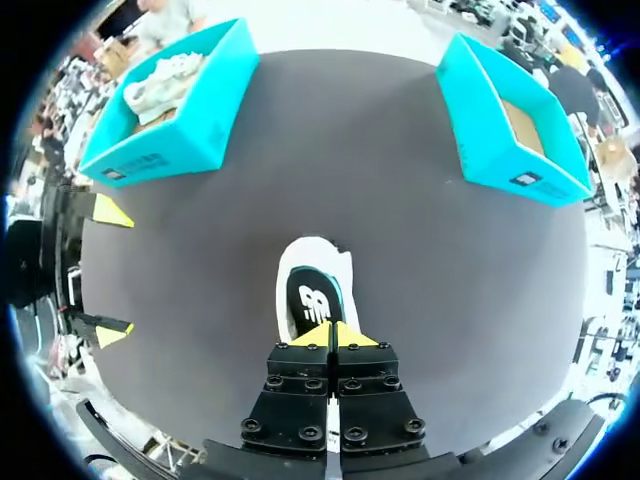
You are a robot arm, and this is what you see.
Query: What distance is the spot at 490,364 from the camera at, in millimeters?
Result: Approximately 275 millimeters.
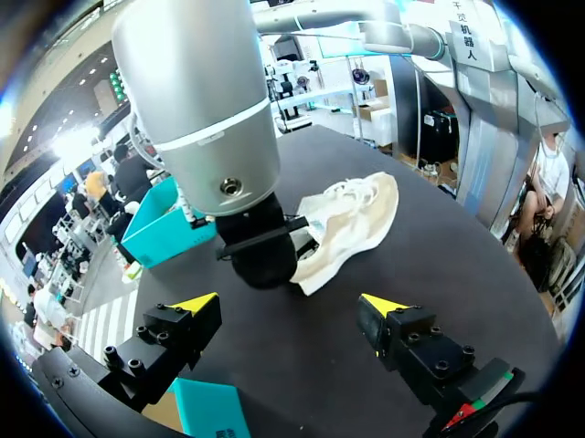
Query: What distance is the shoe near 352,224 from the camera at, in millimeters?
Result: Approximately 299 millimeters.
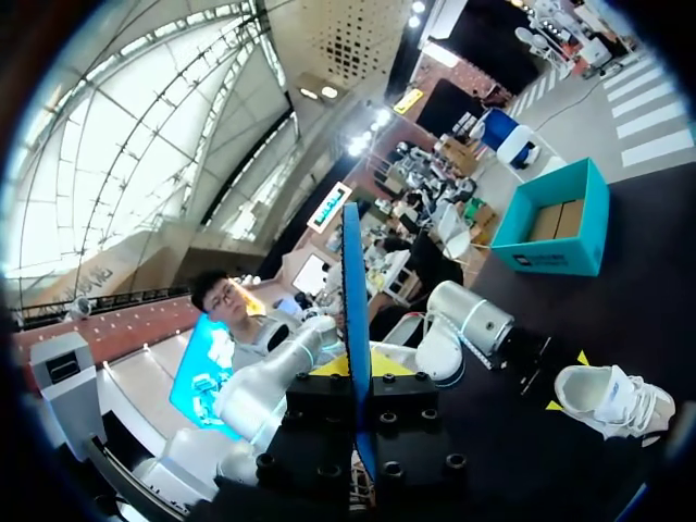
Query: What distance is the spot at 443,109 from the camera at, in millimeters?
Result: Approximately 4922 millimeters.
